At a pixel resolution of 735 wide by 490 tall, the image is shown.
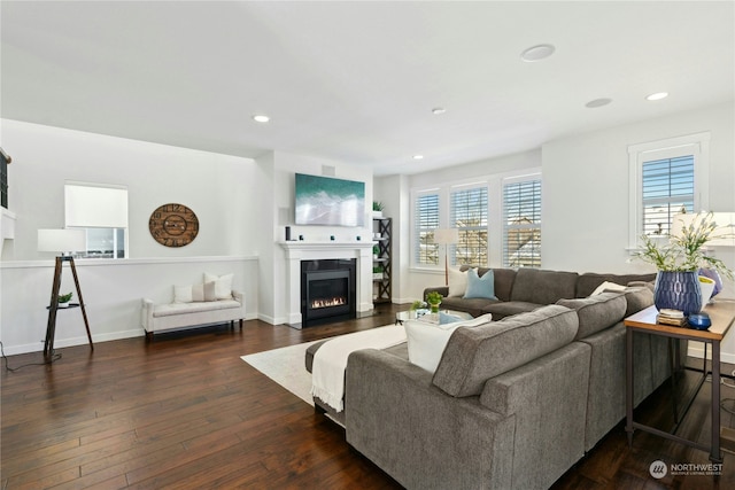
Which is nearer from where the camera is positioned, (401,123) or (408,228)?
(401,123)

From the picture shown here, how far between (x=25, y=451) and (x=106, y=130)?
11.8ft

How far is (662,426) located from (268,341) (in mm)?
3938

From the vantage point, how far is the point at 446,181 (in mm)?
6859

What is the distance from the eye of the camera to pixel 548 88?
3.26 m

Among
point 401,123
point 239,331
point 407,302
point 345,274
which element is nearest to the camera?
point 401,123

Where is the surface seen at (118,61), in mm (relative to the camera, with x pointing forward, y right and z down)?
(2758, -1925, -1423)

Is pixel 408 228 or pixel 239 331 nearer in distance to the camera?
pixel 239 331

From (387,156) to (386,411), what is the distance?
4618mm

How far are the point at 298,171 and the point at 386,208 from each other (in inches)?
98.4

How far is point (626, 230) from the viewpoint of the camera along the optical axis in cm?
436

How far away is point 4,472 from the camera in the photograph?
2.00 metres

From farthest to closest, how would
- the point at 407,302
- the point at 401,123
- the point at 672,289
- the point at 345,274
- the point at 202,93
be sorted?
the point at 407,302, the point at 345,274, the point at 401,123, the point at 202,93, the point at 672,289

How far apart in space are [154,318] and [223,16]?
3.80m

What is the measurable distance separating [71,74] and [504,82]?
367cm

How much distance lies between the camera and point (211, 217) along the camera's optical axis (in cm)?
677

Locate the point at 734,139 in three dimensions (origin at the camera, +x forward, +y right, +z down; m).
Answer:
(3.62, 3.72, -1.07)

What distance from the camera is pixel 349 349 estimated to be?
250cm

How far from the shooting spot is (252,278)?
19.4ft

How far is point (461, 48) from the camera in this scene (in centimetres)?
257

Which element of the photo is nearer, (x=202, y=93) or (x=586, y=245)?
(x=202, y=93)

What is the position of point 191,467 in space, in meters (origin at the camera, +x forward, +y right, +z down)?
(2.05, -1.01, 1.28)

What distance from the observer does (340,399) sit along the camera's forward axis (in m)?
2.27
